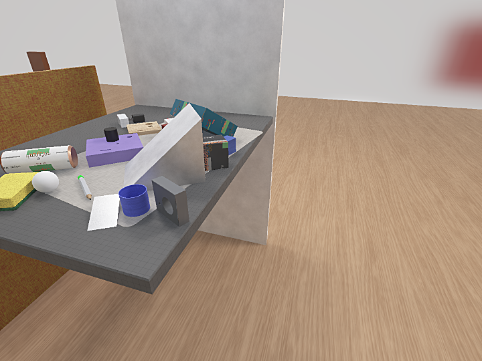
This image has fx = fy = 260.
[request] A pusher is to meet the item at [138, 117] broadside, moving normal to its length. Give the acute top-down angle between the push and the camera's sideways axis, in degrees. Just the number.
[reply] 57
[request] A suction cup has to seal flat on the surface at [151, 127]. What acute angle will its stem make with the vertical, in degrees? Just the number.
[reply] 2
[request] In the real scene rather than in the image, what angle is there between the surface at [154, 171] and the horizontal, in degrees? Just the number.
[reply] 90
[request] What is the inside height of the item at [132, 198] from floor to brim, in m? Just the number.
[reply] 0.036
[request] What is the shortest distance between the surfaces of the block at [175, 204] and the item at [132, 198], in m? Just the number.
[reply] 0.014
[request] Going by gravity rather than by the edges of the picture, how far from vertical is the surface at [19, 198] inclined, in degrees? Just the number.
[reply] 1
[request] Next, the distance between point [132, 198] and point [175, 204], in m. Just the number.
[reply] 0.083
